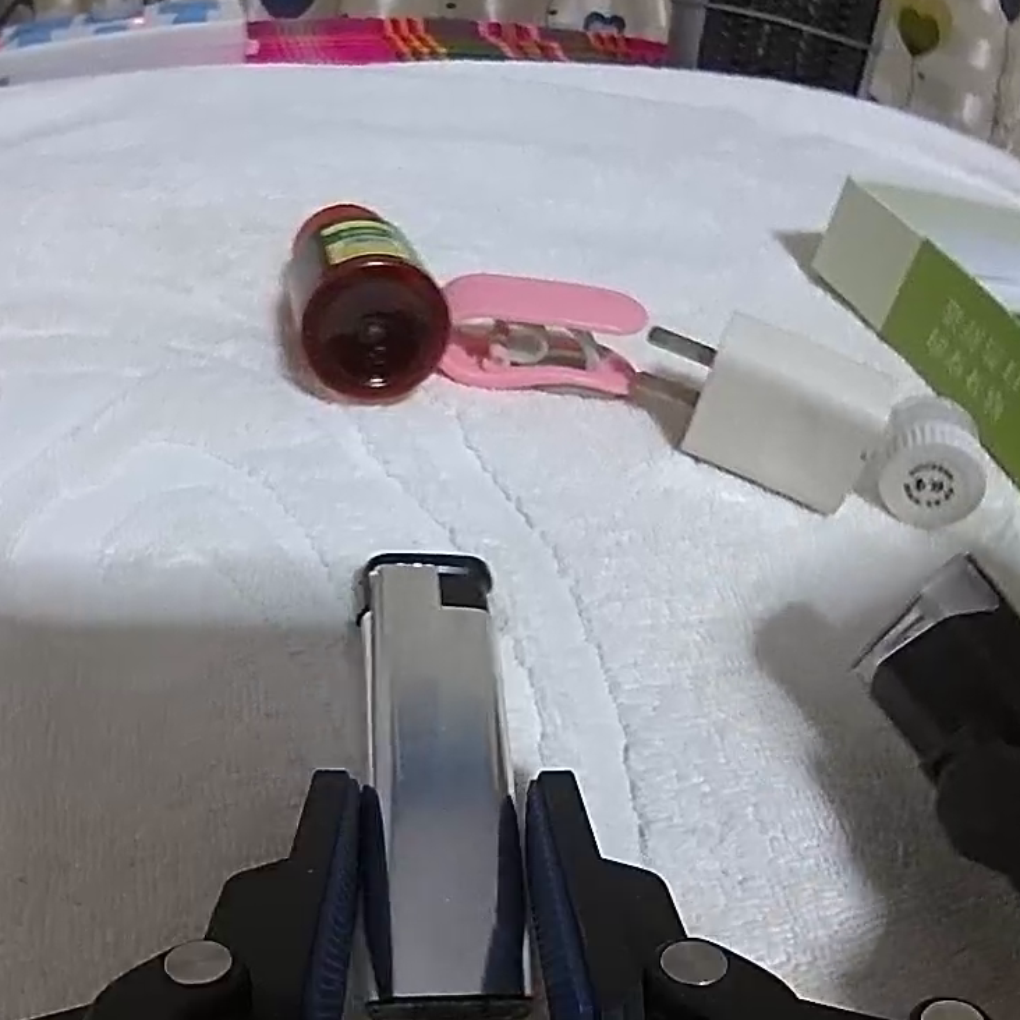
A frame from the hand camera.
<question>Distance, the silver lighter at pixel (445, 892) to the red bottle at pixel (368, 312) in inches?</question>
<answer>4.3 inches</answer>
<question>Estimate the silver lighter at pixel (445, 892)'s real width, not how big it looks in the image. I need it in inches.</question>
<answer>0.8 inches</answer>
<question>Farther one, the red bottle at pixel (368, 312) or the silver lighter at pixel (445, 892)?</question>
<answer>The red bottle</answer>
